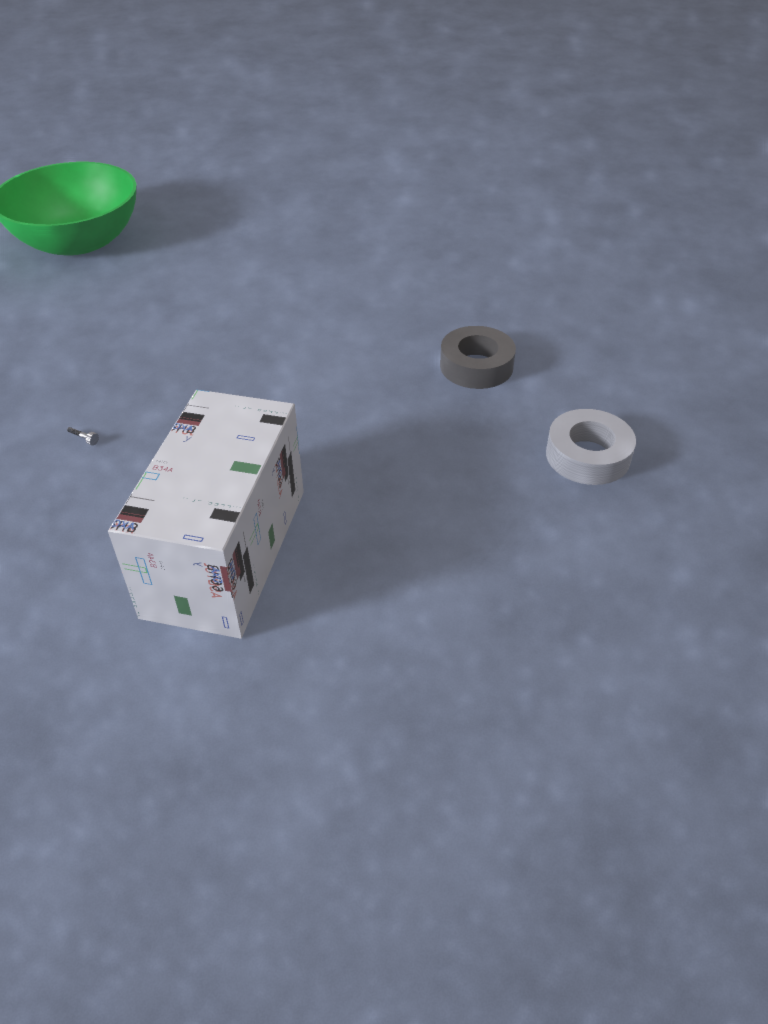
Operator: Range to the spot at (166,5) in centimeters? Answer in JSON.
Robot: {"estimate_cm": 136.6}
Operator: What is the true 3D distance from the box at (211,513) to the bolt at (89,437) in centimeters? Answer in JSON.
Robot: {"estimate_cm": 20.0}
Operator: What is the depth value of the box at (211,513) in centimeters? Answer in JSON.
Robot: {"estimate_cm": 46.1}
